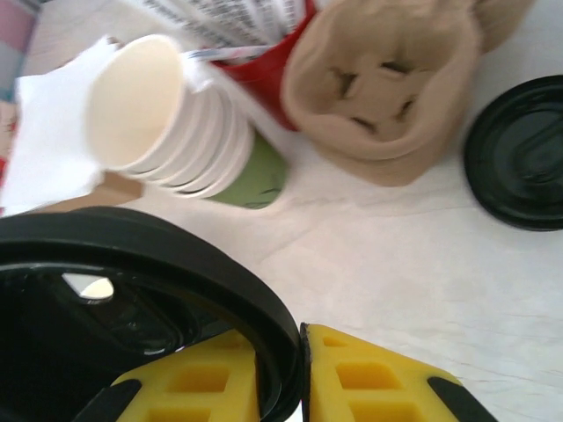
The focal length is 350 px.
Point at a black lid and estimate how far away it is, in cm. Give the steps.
Position in the image: (515, 140)
Endpoints: (513, 88), (513, 225)
Span in the image = 225 - 88 = 137 px
True span ≈ 8.5 cm
Distance = focal length * true span / span in the image = 350 * 8.5 / 137 = 21.7 cm
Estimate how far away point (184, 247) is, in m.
0.063
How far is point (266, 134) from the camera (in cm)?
37.1
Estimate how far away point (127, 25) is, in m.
0.538
